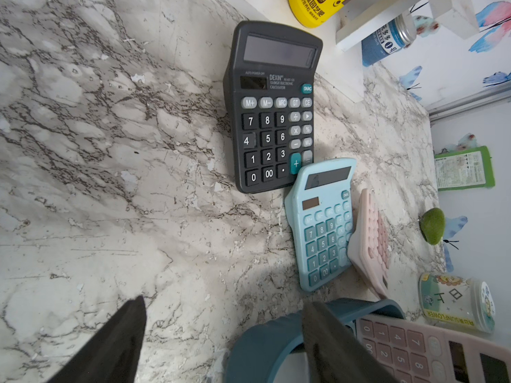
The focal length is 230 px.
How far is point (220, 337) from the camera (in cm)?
21.9
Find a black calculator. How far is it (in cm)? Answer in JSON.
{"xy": [275, 52], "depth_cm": 22.4}
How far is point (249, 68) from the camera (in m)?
0.215
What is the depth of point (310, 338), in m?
0.085
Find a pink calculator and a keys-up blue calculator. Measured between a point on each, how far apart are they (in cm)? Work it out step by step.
Pink calculator: pixel (367, 244), depth ≈ 30.1 cm
Keys-up blue calculator: pixel (317, 203), depth ≈ 28.7 cm
Offset across the image ≈ 8.8 cm
Depth offset = 30.1 − 28.7 = 1.4 cm
Straight-line distance = √(offset across the image² + depth offset²) = √(8.8² + 1.4²) = 8.9 cm
